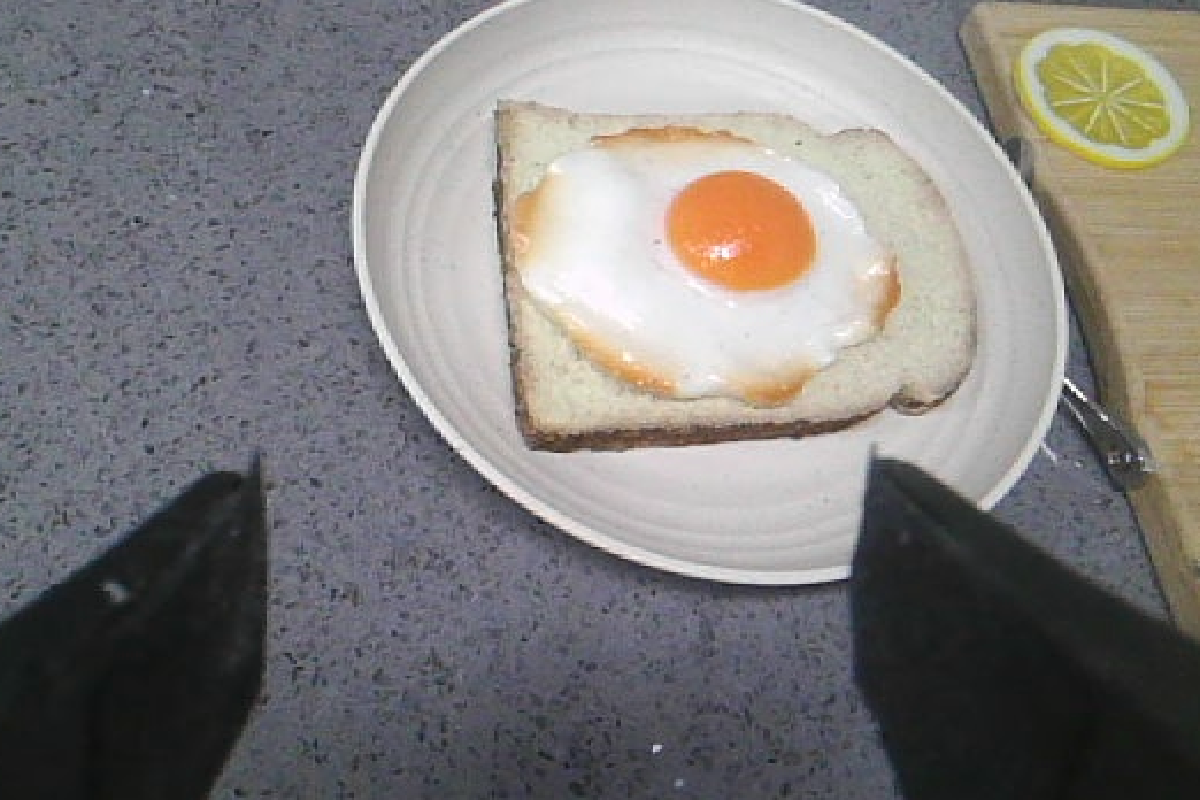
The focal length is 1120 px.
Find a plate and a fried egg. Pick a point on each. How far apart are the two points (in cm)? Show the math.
Plate: pixel (741, 511), depth ≈ 28.9 cm
Fried egg: pixel (709, 267), depth ≈ 30.4 cm
Offset in the image plane ≈ 6.3 cm
Depth offset = 30.4 - 28.9 = 1.5 cm
Distance = √(offset in the image plane² + depth offset²) = √(6.3² + 1.5²) = 6.5 cm
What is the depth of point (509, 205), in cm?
30.9
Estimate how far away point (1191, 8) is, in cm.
44.1
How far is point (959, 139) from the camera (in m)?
0.348
